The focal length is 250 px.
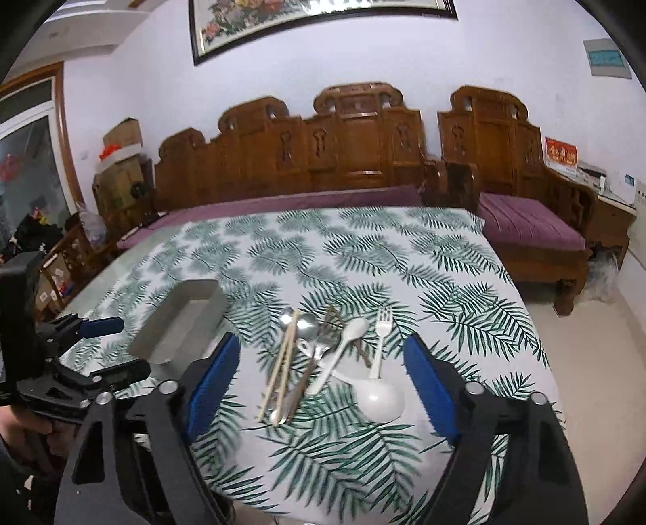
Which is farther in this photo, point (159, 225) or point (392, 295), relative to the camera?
point (159, 225)

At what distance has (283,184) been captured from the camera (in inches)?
58.38

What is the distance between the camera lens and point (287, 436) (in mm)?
244

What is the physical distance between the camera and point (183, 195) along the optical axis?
5.679 ft

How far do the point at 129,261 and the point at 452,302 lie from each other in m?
1.075

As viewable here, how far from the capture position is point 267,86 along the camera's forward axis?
1253 mm

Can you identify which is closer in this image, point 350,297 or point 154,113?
point 350,297

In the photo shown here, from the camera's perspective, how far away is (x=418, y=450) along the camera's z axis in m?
0.205

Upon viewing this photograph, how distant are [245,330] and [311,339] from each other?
0.386ft

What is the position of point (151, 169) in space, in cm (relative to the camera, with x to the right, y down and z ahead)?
(-158.4, -95.8, 176.7)

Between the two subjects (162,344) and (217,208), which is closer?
(162,344)

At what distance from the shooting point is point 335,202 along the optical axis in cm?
122.4

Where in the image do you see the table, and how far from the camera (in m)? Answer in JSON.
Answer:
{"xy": [403, 242], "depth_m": 0.576}

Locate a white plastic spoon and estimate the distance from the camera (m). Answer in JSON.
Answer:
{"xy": [355, 328], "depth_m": 0.357}

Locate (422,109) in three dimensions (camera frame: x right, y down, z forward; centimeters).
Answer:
(58.0, -94.4, 112.6)

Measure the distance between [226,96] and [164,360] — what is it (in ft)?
5.748

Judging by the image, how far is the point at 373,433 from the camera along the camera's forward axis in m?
0.234

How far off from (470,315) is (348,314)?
8.25 inches

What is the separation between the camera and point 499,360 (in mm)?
271

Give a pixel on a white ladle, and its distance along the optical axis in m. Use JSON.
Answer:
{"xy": [382, 397], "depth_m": 0.255}
